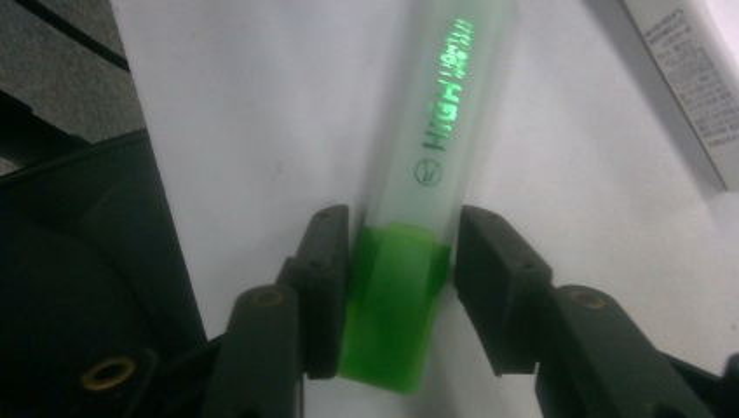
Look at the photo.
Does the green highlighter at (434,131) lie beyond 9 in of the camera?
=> No
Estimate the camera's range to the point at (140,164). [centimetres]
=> 26.0 cm
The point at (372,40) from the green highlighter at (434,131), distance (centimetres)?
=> 3.7 cm
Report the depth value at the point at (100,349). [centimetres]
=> 16.7 cm
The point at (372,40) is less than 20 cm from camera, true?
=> Yes
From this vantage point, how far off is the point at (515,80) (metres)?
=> 0.113 m
